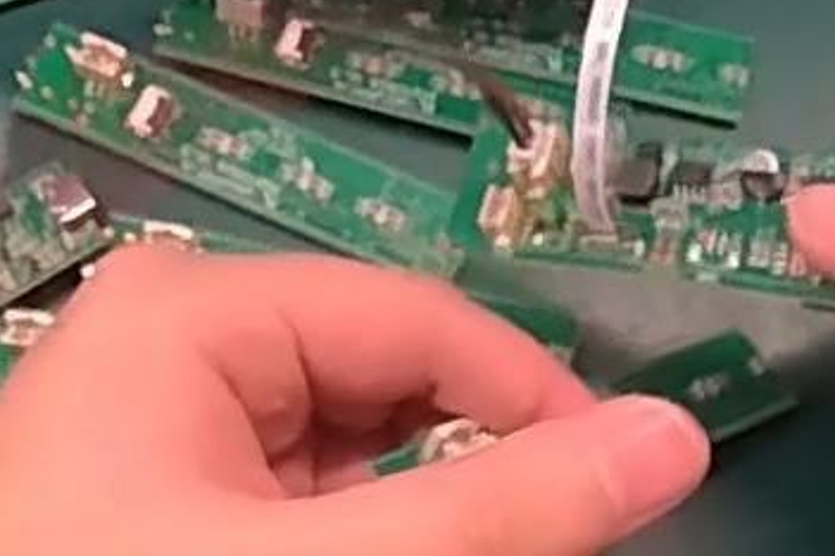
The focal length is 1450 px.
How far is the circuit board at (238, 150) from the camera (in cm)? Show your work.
Endpoints: (25, 60), (462, 258)
Real span ≈ 8.4 cm
Span in pixels = √((462 − 25)² + (258 − 60)²) = 480 px
Depth = focal length × real span / span in pixels = 1450 × 8.4 / 480 = 25.4 cm
